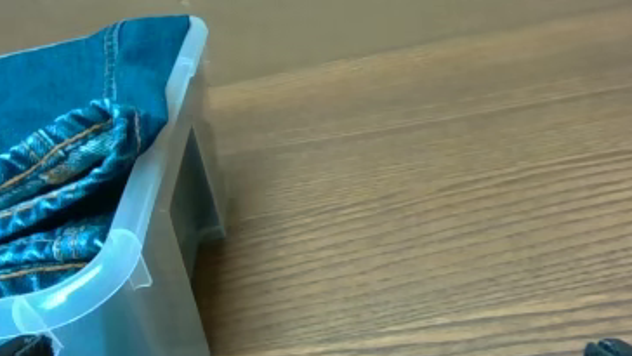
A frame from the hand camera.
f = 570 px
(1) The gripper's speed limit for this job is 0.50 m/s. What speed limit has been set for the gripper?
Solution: 0.50 m/s
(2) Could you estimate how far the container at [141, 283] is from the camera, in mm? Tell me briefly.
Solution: It's about 201 mm away.
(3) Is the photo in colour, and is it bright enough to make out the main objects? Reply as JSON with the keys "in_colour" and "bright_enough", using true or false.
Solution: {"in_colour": true, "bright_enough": true}
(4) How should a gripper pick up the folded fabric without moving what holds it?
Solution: Pinch a fold gently and lift straight up.
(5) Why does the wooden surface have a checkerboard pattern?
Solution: It doesn't; it has streaky wood grain.
